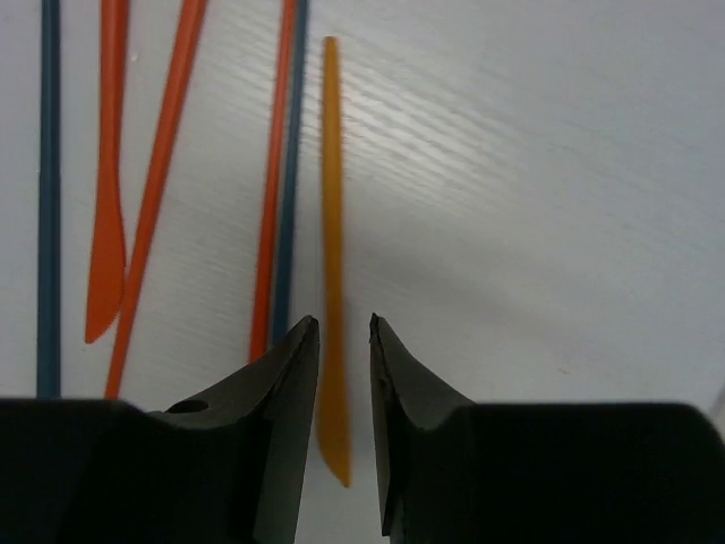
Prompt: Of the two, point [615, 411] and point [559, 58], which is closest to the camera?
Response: point [615, 411]

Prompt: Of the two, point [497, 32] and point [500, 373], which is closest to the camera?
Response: point [497, 32]

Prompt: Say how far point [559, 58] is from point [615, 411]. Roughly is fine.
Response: roughly 17 cm

